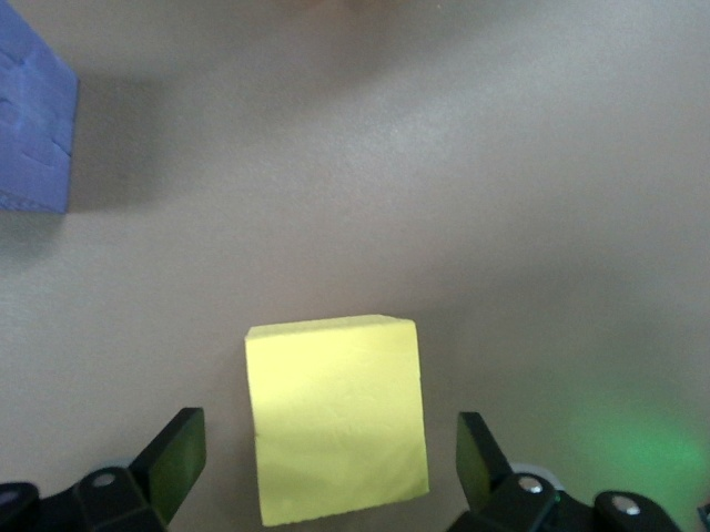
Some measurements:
**Question:** By how much, and which way, is the purple block seen at x=38, y=85 off to the side of the gripper? Use centimetres. Positive means right.
**Answer:** -11

**Question:** how far are the fingertips from the yellow block seen at x=334, y=382? Use centimetres.
**Answer:** 3

**Question:** In the end effector's frame, what's the up/down move from the current aim to the purple block seen at x=38, y=85? Use centimetres. Count up as positive.
**Answer:** 13

